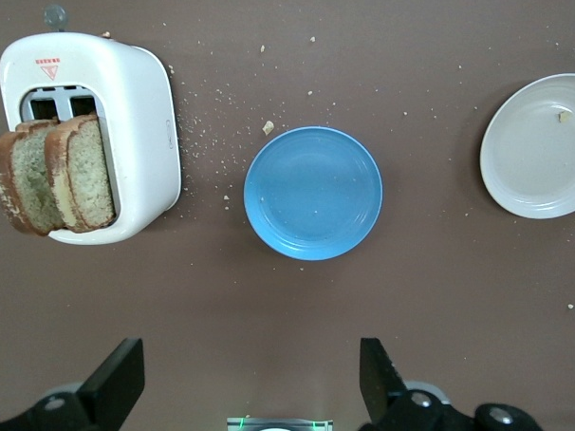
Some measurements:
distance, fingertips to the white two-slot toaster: 0.34 m.
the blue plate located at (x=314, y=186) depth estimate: 0.54 m.
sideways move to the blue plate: Right 0.07 m.
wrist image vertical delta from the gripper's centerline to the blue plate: Up 0.06 m.
